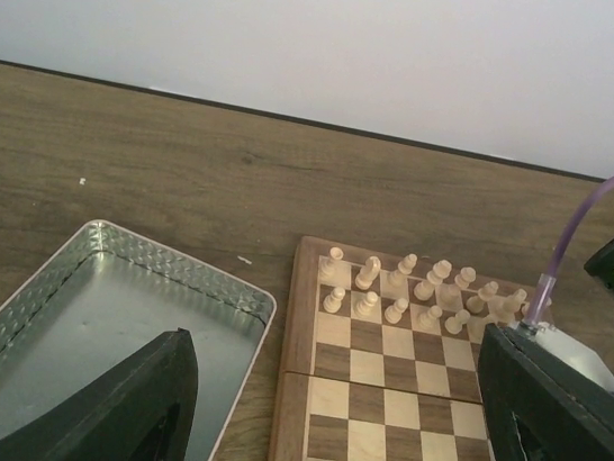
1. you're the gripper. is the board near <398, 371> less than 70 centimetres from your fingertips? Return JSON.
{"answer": true}
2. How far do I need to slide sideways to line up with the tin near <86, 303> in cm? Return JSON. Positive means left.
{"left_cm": 20.9}
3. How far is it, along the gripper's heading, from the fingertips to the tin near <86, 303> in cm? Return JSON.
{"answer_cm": 22.0}
